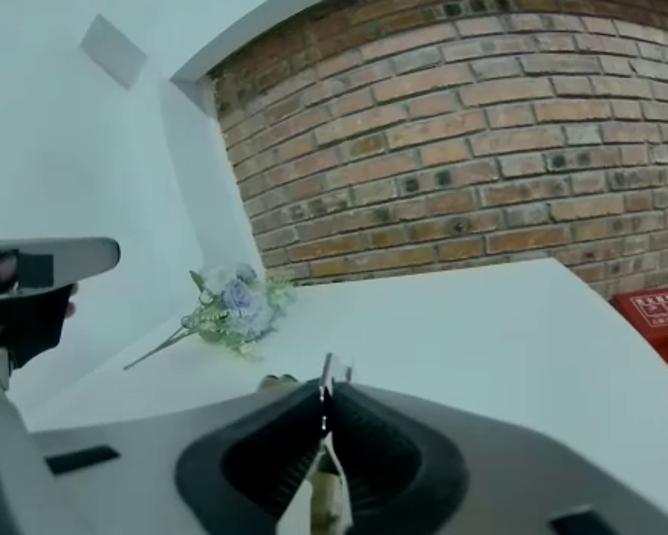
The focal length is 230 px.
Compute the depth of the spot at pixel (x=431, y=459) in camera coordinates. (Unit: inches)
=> 1.9 inches
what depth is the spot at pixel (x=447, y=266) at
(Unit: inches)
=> 22.2 inches
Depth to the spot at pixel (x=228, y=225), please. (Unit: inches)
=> 26.0 inches
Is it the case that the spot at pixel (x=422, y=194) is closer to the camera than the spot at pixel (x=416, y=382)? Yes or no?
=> no
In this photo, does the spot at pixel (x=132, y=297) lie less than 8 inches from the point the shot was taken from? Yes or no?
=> no
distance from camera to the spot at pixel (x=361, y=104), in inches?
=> 19.6 inches
